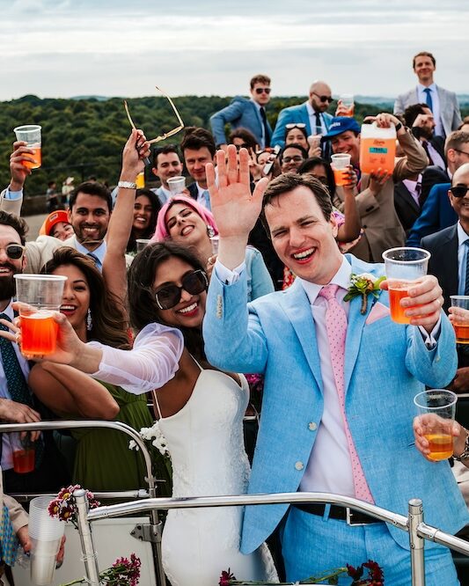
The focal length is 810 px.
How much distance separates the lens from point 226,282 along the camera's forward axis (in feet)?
10.0

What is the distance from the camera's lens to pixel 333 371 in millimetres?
3260

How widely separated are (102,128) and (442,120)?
54.1ft

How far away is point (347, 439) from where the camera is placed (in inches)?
126

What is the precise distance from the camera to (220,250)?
121 inches

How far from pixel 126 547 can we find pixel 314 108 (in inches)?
310

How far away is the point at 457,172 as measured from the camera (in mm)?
5422

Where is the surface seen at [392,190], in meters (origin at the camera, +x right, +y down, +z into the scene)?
(1.45, -0.94, 7.43)

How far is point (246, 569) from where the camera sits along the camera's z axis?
134 inches

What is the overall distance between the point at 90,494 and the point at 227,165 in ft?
5.59

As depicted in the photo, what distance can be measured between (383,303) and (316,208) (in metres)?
0.48

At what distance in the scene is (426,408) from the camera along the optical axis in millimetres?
3105

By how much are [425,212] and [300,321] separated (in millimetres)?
3667

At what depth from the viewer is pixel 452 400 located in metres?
3.24

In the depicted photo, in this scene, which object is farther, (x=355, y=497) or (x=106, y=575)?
(x=106, y=575)

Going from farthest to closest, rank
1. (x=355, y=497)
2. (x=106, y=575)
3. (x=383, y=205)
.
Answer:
(x=383, y=205) → (x=106, y=575) → (x=355, y=497)

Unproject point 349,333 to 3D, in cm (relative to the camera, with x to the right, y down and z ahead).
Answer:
(46, 16, 323)

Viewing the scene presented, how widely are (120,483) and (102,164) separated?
19.2m

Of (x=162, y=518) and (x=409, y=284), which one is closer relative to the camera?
(x=409, y=284)

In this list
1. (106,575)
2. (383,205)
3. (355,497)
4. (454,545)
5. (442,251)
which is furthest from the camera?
(383,205)

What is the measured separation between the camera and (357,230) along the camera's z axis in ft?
22.7

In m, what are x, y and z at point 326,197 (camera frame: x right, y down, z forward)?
(0.39, -0.40, 3.43)

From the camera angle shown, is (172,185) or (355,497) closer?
(355,497)
